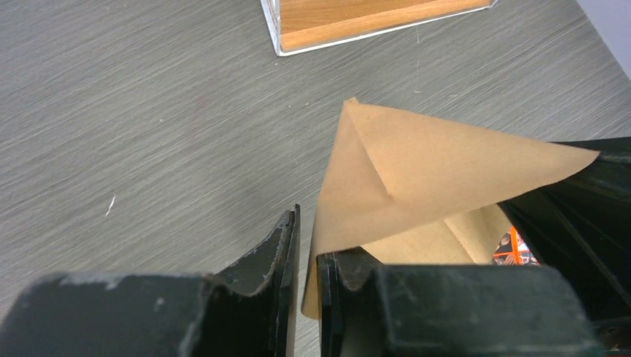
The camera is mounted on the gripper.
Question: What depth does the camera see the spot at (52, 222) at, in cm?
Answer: roughly 35.5 cm

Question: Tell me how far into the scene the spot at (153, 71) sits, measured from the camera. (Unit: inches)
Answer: roughly 15.2 in

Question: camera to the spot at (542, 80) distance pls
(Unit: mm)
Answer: roughly 433 mm

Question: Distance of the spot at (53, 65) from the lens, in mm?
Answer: roughly 377 mm

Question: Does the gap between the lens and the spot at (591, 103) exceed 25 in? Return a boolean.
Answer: false

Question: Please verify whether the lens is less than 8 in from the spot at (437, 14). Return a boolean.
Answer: false

